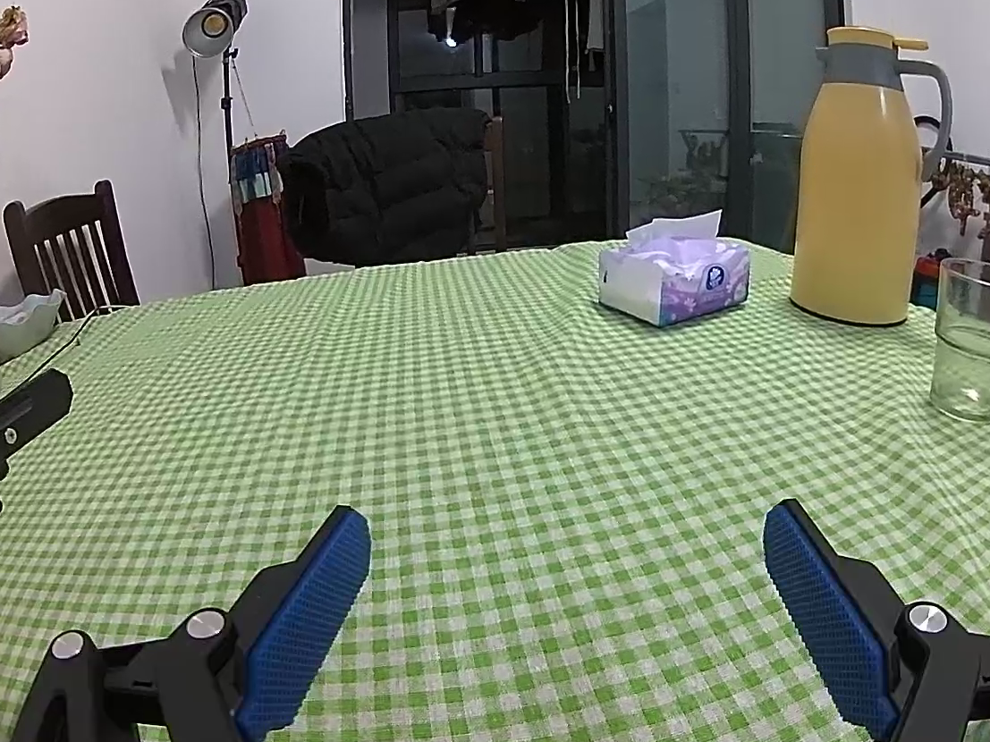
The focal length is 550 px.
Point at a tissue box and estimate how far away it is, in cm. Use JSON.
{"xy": [673, 279], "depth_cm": 47.9}
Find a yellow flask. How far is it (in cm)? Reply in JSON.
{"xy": [858, 184], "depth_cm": 45.9}
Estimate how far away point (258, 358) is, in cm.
45.9
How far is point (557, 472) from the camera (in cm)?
29.8
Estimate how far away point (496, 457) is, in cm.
31.2
